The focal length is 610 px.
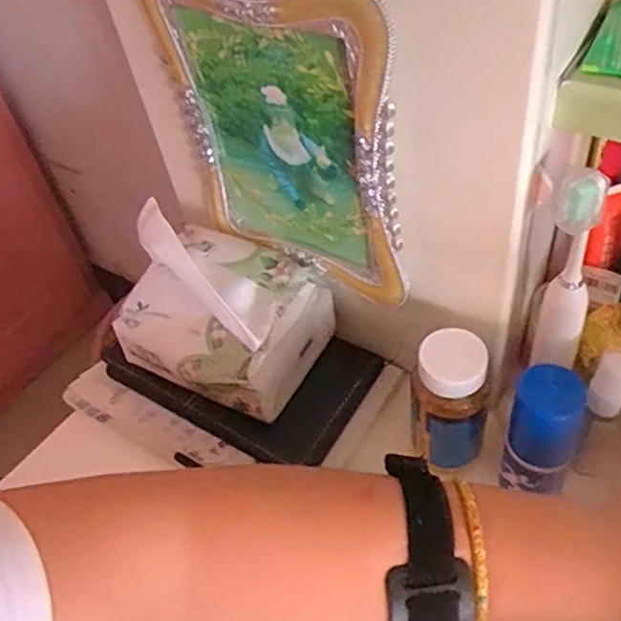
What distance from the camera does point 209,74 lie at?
34.1 centimetres

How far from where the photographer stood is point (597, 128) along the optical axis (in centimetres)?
27.3

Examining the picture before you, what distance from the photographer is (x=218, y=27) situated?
308 mm

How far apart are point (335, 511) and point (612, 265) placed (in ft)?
0.939

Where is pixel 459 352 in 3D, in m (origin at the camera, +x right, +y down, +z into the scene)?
(0.084, 0.023, 0.344)

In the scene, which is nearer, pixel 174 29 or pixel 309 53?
pixel 309 53

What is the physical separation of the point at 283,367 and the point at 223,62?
183 mm

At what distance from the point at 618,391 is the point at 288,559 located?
0.659ft

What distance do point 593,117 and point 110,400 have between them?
37.2 centimetres

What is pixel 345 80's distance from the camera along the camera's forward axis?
28.4cm

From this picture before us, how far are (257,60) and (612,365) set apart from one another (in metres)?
0.251

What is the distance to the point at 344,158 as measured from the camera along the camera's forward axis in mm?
326

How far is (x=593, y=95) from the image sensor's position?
26.1 centimetres

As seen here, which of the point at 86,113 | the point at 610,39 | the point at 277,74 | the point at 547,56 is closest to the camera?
the point at 547,56

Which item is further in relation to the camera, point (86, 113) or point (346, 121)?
point (86, 113)

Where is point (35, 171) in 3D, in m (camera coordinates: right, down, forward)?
(-0.341, -0.175, 0.787)

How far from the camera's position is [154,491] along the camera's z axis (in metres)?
0.261

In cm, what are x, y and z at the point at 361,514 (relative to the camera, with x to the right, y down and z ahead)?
(2.2, 8.5, 26.6)

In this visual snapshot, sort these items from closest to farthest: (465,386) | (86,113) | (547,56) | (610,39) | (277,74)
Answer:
1. (547,56)
2. (610,39)
3. (277,74)
4. (465,386)
5. (86,113)

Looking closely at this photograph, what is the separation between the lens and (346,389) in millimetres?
456

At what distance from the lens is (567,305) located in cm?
32.4

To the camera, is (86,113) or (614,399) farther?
(86,113)

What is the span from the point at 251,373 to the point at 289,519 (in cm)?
11.5
